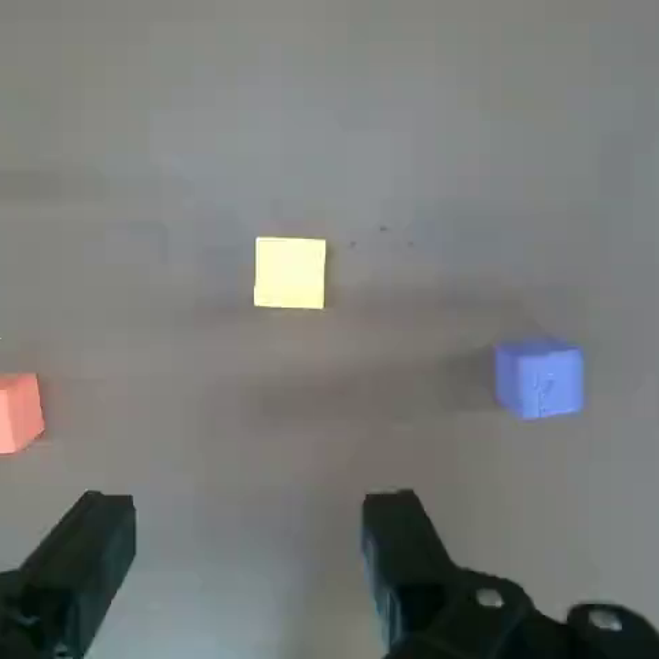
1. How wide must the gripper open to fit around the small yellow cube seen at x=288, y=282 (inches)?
2.4
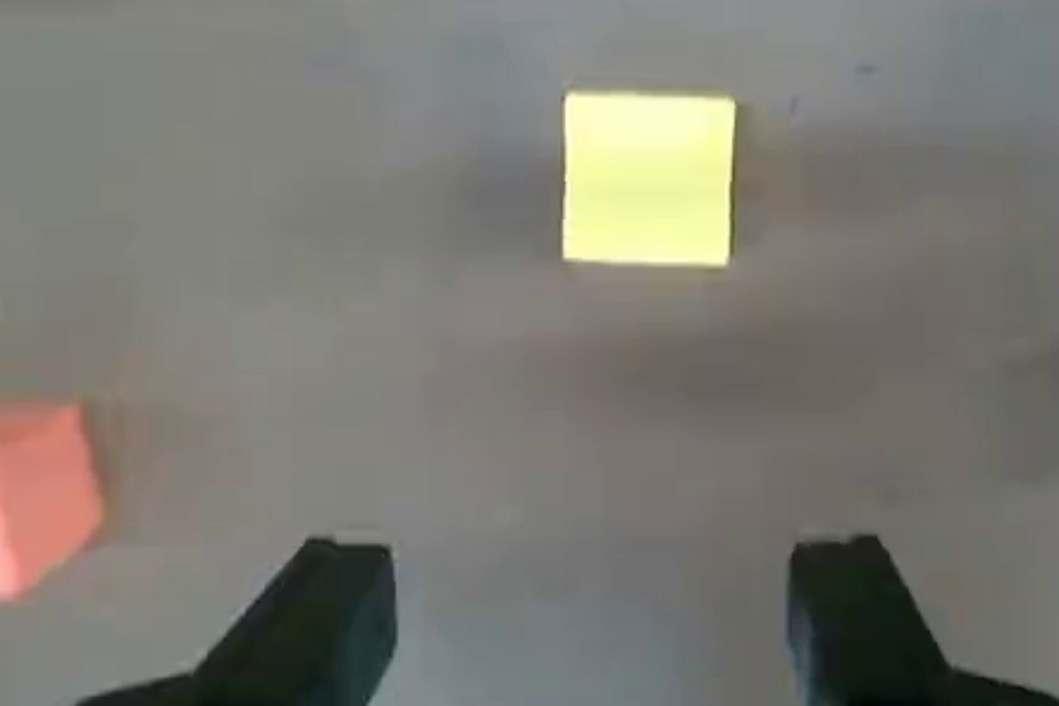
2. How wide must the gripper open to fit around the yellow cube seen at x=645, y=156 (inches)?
2.4
